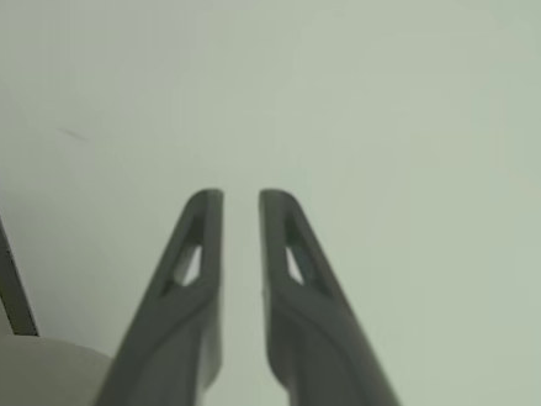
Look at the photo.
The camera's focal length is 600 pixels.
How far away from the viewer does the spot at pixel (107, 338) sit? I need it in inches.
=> 42.1
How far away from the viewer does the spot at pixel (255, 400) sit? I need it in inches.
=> 45.2
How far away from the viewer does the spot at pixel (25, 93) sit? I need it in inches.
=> 31.2
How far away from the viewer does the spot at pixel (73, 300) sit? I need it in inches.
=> 40.1
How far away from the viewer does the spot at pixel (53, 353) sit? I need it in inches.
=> 29.3
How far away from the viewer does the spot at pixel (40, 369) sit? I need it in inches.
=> 28.0
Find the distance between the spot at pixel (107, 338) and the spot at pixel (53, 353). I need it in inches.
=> 13.0
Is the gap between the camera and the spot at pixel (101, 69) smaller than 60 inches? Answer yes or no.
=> yes
